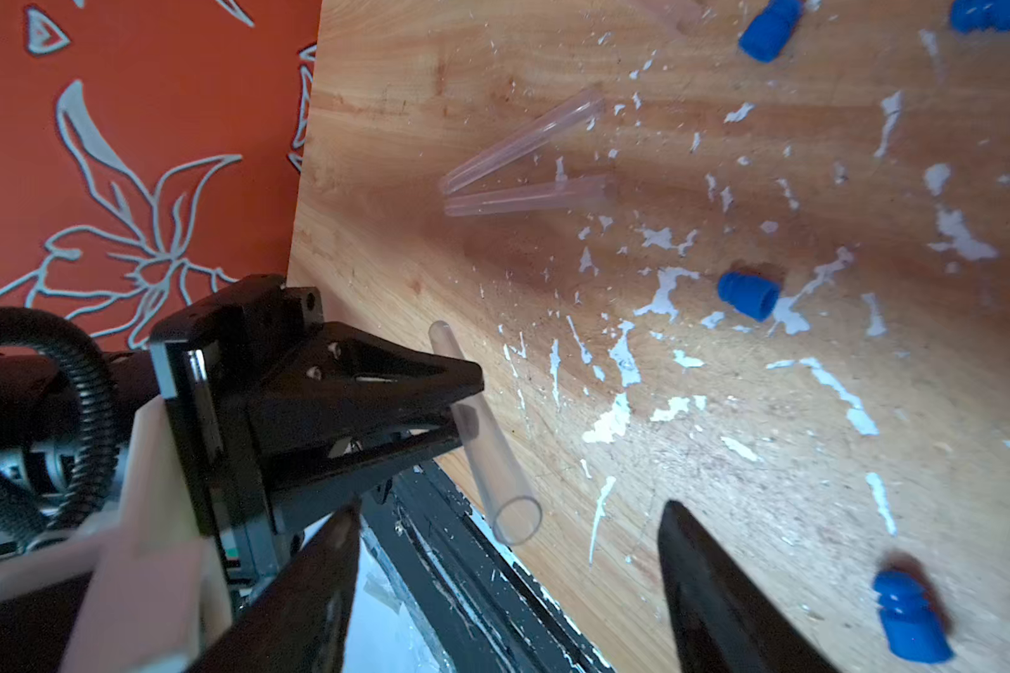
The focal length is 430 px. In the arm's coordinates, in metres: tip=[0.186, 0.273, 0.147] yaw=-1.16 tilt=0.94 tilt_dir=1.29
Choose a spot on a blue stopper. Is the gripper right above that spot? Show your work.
Blue stopper: at (911, 623)
Going straight down, the gripper lands at: (736, 425)
Offset right in the image ≈ 0.055 m
Offset up in the image ≈ -0.047 m
Image right, in the arm's axes = (cos(yaw), sin(yaw)) = (cos(-1.16), sin(-1.16)) = (0.399, -0.917)
Image up, in the arm's axes = (-sin(yaw), cos(yaw)) = (0.917, 0.399)
Move = offset right × image right + offset up × image up = 0.055 × (0.399, -0.917) + (-0.047) × (0.917, 0.399) = (-0.021, -0.069) m
Target = tip + move = (0.186, 0.273) + (-0.021, -0.069) = (0.165, 0.204) m
Distance to move = √((-0.021)² + (-0.069)²) = 0.072 m
Lined up (within 0.02 m)? 0.072 ≥ 0.02, so no
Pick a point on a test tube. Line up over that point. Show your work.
Test tube: at (585, 106)
Going straight down, the gripper lands at: (736, 425)
Offset right in the image ≈ -0.070 m
Offset up in the image ≈ 0.155 m
Image right, in the arm's axes = (cos(yaw), sin(yaw)) = (cos(-1.16), sin(-1.16)) = (0.399, -0.917)
Image up, in the arm's axes = (-sin(yaw), cos(yaw)) = (0.917, 0.399)
Move = offset right × image right + offset up × image up = -0.070 × (0.399, -0.917) + 0.155 × (0.917, 0.399) = (0.114, 0.126) m
Target = tip + move = (0.186, 0.273) + (0.114, 0.126) = (0.300, 0.399) m
Distance to move = √(0.114² + 0.126²) = 0.170 m
Lined up before moving (within 0.02 m)? 0.170 ≥ 0.02, so no
